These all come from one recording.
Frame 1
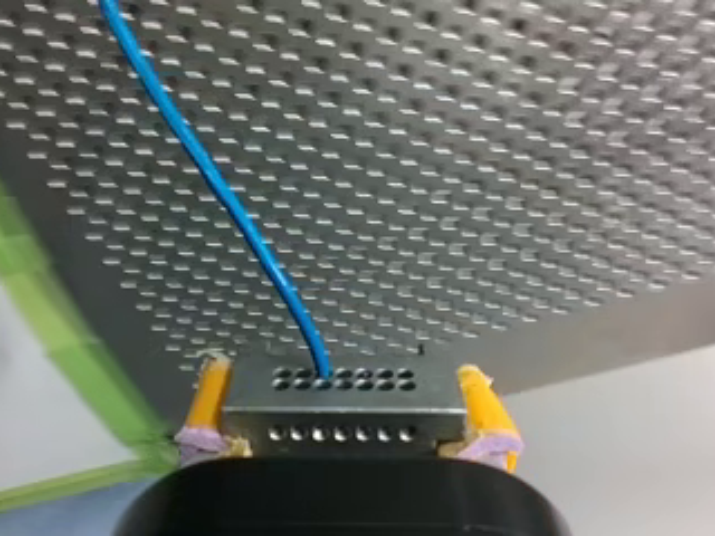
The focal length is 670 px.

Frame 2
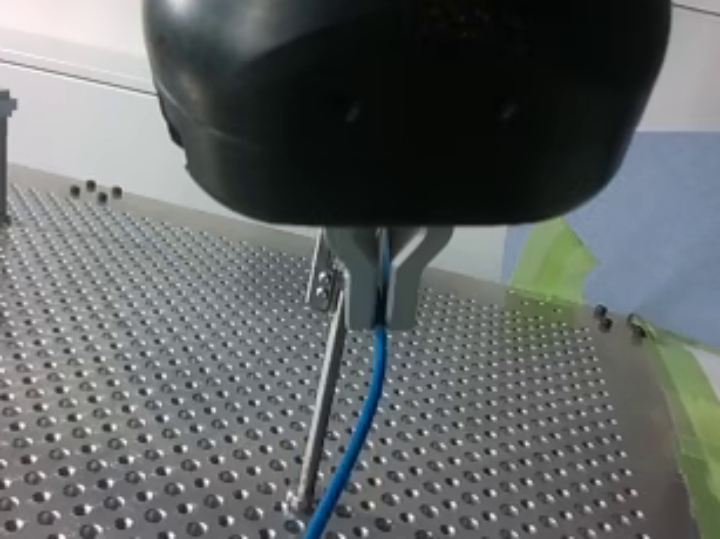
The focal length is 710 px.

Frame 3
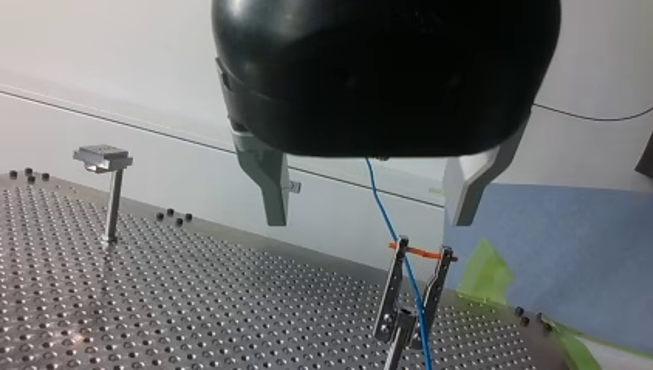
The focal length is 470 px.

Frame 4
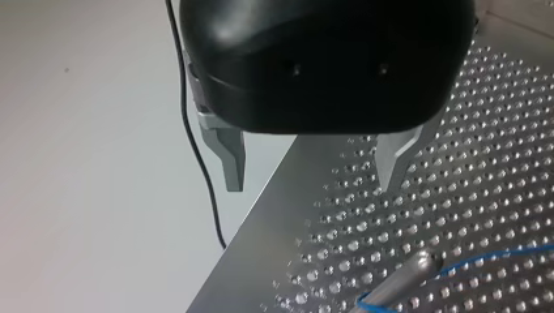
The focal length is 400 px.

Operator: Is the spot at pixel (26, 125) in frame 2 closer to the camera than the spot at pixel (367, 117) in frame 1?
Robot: No.
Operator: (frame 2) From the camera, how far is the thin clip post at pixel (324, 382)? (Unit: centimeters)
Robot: Approx. 31.9 centimeters.
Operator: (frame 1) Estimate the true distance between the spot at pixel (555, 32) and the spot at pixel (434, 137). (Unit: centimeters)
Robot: Approx. 8.0 centimeters.
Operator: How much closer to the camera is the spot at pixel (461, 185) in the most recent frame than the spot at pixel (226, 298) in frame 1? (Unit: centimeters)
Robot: 6.6 centimeters.
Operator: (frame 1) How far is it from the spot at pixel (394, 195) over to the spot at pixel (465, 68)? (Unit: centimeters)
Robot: Approx. 8.4 centimeters.
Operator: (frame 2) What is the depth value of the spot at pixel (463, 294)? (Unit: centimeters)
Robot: Approx. 66.0 centimeters.
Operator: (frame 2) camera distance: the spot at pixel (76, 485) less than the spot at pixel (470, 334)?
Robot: Yes.
